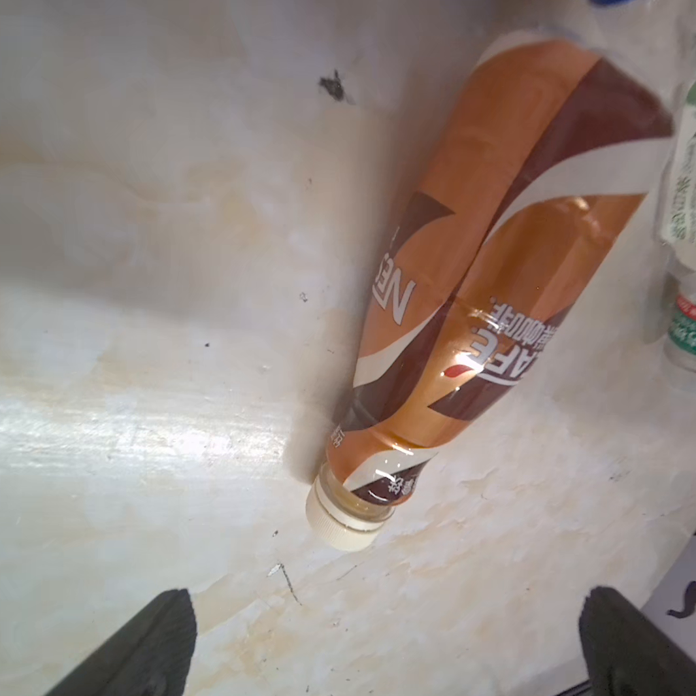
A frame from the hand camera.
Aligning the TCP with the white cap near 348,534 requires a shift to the left.
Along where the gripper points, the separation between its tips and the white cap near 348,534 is 0.061 m.
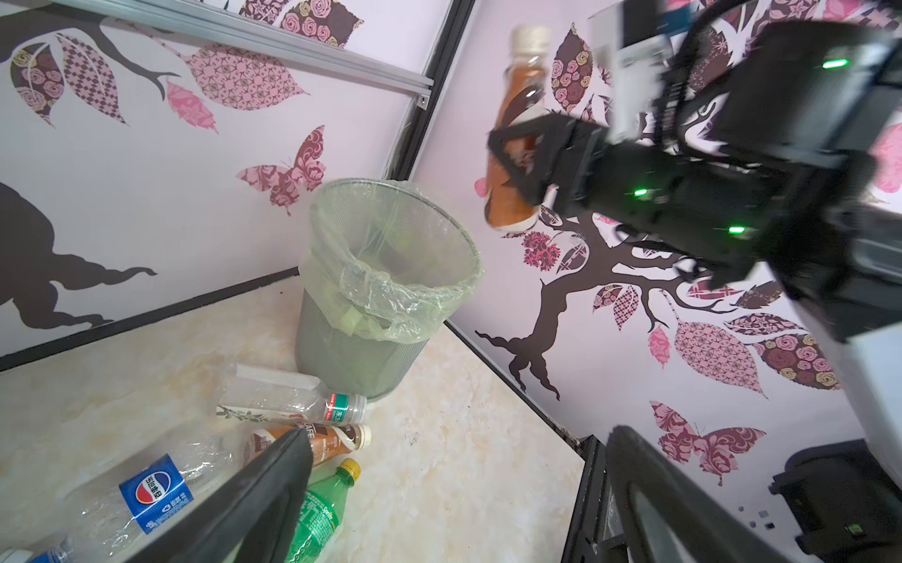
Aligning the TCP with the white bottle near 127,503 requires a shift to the left.
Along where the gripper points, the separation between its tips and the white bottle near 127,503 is 0.128 m.
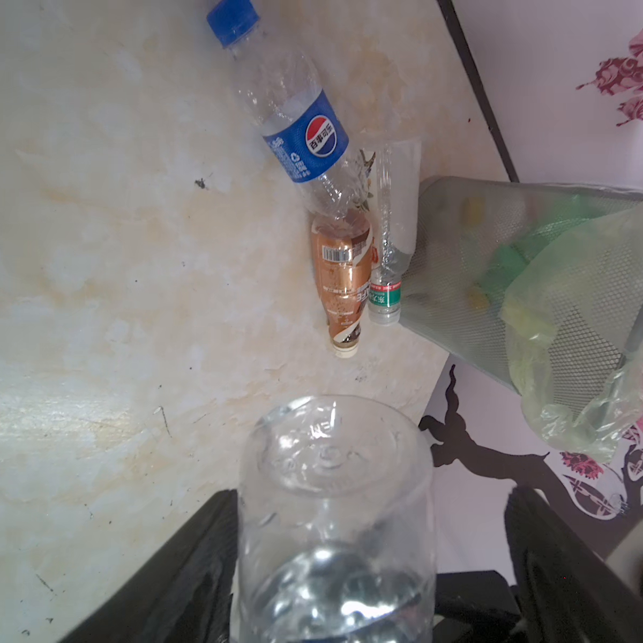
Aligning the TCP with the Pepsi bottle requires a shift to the left.
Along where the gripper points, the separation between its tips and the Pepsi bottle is 0.234 m.
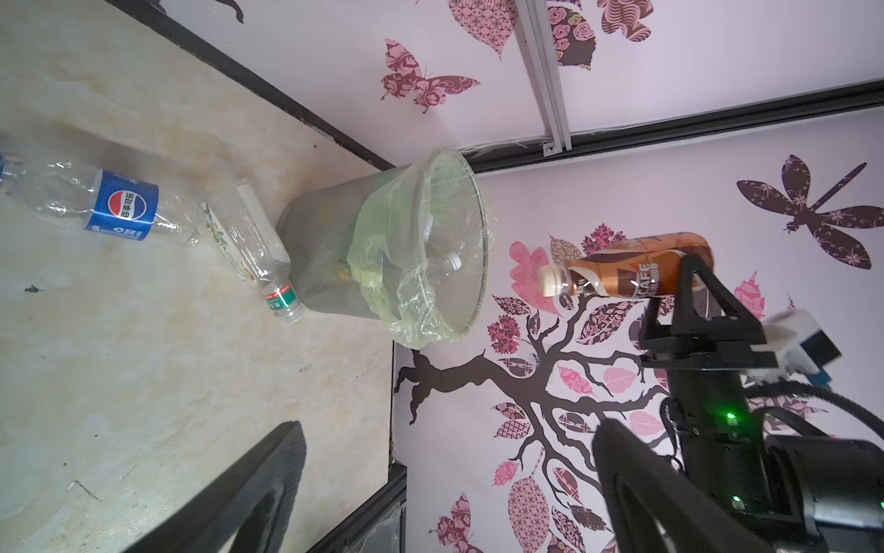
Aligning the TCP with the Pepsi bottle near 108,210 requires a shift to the left.
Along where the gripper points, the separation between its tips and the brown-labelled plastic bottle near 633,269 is 0.218 m.
